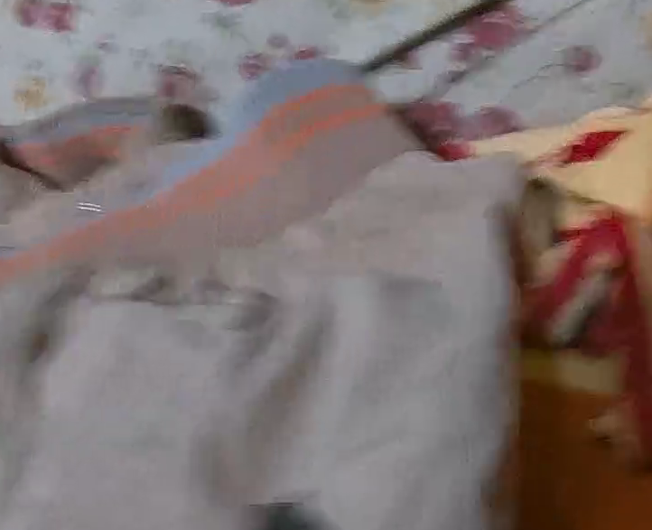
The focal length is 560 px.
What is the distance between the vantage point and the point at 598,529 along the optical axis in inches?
4.29

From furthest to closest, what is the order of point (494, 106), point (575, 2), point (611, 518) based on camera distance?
point (494, 106) > point (575, 2) > point (611, 518)

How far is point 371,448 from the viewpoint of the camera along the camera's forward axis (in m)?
0.11

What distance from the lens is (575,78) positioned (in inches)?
8.61

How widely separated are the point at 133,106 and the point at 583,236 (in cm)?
20.3

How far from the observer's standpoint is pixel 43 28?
0.28 m

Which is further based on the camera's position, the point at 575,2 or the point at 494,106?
the point at 494,106

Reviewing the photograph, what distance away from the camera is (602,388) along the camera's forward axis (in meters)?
0.14

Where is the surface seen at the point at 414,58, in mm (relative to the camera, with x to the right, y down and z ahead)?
(37, -93, 233)

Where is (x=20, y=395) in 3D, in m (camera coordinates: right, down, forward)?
(-0.104, 0.039, 0.165)

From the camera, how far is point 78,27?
275mm

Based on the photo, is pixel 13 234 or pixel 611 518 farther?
pixel 13 234

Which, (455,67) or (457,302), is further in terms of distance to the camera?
(455,67)

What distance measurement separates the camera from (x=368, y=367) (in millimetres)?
129

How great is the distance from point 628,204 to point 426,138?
10.4 cm

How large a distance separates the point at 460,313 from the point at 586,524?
0.199 feet

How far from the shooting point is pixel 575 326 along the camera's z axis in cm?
15.4

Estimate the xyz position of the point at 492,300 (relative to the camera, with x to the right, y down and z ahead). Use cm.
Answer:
(4.1, 0.8, 13.5)

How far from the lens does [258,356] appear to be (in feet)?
0.46

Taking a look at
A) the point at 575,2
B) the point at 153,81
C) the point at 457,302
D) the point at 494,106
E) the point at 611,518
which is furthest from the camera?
the point at 153,81

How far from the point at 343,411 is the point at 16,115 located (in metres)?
0.29

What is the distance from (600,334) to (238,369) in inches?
4.04

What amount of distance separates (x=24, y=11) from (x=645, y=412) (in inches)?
14.65
